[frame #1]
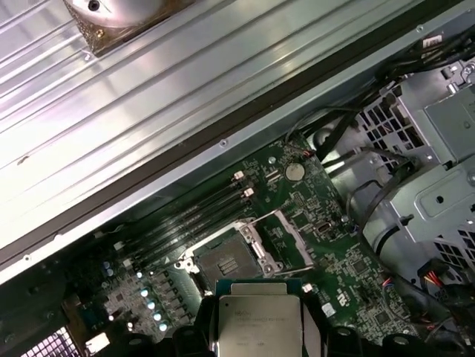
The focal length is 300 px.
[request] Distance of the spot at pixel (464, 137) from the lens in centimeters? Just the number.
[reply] 23.8
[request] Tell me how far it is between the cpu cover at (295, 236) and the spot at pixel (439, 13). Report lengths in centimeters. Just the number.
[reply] 21.7
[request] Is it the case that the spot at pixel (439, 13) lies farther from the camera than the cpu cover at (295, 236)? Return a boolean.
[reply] false
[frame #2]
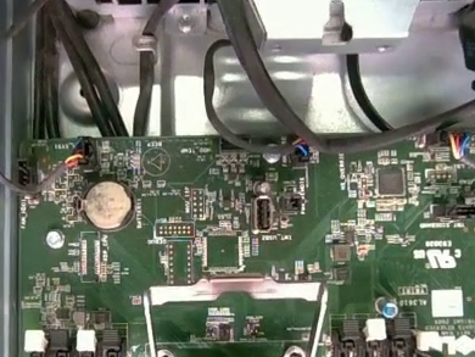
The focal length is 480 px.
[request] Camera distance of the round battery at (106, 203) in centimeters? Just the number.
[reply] 20.0
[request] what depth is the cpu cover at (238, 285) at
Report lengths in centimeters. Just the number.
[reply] 20.5
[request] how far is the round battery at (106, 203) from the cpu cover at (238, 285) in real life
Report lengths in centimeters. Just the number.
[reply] 6.6
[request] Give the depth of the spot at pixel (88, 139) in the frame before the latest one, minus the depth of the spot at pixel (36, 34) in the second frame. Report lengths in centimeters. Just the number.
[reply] 13.9
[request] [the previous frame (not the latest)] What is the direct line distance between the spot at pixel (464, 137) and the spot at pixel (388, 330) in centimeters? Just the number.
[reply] 20.8
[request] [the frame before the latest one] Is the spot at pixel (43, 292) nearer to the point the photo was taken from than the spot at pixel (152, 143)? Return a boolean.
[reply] true
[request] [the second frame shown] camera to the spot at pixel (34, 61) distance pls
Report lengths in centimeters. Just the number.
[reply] 22.4
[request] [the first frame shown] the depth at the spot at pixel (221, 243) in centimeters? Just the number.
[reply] 31.8
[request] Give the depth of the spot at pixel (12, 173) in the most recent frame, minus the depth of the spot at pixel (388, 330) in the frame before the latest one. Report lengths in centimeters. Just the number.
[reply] -11.1
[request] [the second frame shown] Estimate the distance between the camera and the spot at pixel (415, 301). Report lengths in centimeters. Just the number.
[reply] 21.0
